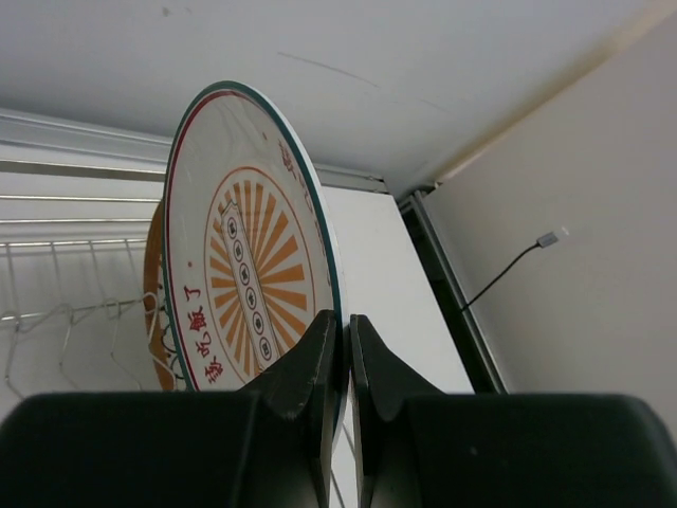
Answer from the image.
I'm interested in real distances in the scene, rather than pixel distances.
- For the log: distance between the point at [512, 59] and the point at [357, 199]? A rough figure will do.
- ~33 cm
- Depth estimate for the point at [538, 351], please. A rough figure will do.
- ~81 cm
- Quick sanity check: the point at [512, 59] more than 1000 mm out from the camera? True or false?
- false
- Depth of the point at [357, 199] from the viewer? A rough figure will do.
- ~71 cm
